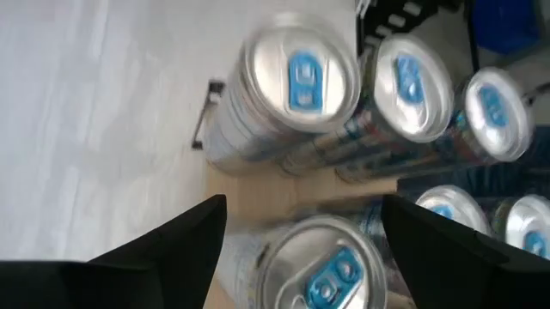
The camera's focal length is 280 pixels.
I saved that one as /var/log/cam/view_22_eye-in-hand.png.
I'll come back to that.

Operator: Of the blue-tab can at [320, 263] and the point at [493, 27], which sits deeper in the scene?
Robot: Depth comparison of the blue-tab can at [320, 263] and the point at [493, 27]: the farther is the point at [493, 27].
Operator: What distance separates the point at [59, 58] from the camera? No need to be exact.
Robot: The picture puts the point at [59, 58] at a depth of 33cm.
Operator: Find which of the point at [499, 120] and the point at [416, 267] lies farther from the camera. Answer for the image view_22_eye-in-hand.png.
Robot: Of the point at [499, 120] and the point at [416, 267], the one with the larger depth is the point at [499, 120].
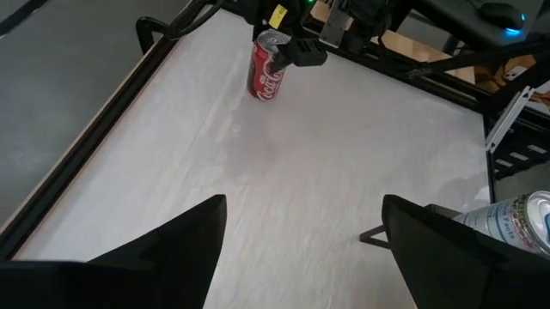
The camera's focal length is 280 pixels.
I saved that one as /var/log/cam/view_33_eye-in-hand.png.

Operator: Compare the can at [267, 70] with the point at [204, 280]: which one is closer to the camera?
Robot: Of the point at [204, 280] and the can at [267, 70], the one nearer the lens is the point at [204, 280].
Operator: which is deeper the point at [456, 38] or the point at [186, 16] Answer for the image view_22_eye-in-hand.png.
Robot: As for the point at [456, 38] and the point at [186, 16], the farther away is the point at [456, 38].
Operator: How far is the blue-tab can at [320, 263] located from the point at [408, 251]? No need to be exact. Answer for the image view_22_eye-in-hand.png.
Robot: The vector from the blue-tab can at [320, 263] to the point at [408, 251] has a length of 3cm.
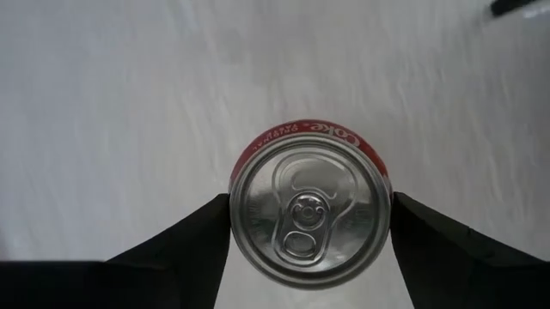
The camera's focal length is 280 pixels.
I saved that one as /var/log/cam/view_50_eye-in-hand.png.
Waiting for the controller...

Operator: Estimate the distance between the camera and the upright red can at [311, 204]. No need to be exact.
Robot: The camera sees the upright red can at [311, 204] at a depth of 10cm.
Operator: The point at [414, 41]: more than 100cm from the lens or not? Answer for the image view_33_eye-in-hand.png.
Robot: nope
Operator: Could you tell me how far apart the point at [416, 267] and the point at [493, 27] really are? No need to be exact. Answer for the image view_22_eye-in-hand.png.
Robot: The point at [416, 267] and the point at [493, 27] are 250cm apart.
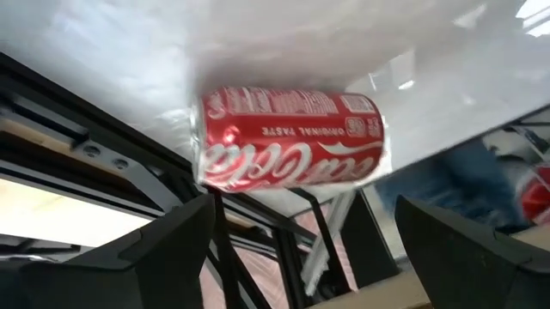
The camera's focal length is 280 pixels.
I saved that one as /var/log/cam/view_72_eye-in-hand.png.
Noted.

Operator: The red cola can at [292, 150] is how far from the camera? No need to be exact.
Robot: From the viewpoint of this photo, the red cola can at [292, 150] is 16cm away.
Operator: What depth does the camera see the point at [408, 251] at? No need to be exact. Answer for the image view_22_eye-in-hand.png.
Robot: In camera coordinates, the point at [408, 251] has a depth of 9cm.
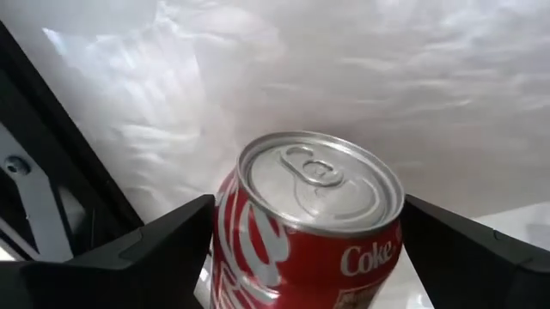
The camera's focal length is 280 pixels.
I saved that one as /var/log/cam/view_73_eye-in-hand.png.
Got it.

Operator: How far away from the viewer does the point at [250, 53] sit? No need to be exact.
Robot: Seen from the camera, the point at [250, 53] lies at a depth of 11cm.
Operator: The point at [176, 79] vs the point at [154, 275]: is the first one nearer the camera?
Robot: nope
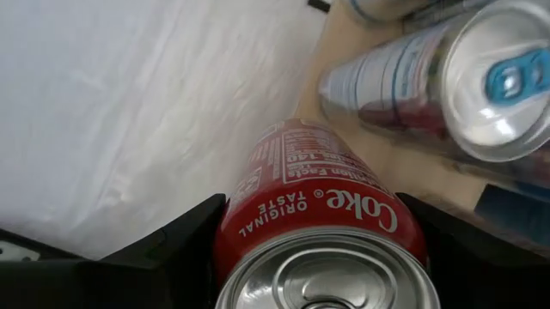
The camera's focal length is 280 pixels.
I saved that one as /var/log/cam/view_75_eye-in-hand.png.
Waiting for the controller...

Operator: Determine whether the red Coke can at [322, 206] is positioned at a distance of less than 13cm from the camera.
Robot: yep
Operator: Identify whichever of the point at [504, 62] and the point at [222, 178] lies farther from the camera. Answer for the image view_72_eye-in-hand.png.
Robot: Of the point at [504, 62] and the point at [222, 178], the camera is farther from the point at [504, 62].
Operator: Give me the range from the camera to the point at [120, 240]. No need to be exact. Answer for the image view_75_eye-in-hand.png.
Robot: From the lens, the point at [120, 240] is about 36cm away.
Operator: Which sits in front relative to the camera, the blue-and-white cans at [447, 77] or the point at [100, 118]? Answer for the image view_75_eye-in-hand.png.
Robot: Between the blue-and-white cans at [447, 77] and the point at [100, 118], the one closer to the camera is the blue-and-white cans at [447, 77].
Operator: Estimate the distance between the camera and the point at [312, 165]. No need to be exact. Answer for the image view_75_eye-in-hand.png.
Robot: The z-distance from the camera to the point at [312, 165] is 8cm.
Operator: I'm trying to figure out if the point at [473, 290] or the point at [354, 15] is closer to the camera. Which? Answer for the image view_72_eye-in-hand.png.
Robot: Checking the point at [473, 290] against the point at [354, 15], the one with less depth is the point at [473, 290].
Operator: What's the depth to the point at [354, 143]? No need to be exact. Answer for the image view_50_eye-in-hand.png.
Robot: Looking through the camera, the point at [354, 143] is about 10cm away.
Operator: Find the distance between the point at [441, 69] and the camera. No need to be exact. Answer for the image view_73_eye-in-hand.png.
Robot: The range from the camera to the point at [441, 69] is 10cm.
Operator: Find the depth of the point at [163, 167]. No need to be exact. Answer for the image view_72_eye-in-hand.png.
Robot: The distance from the camera to the point at [163, 167] is 21cm.
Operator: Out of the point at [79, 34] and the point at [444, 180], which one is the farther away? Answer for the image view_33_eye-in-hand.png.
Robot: Measured from the camera, the farther of the point at [79, 34] and the point at [444, 180] is the point at [79, 34].
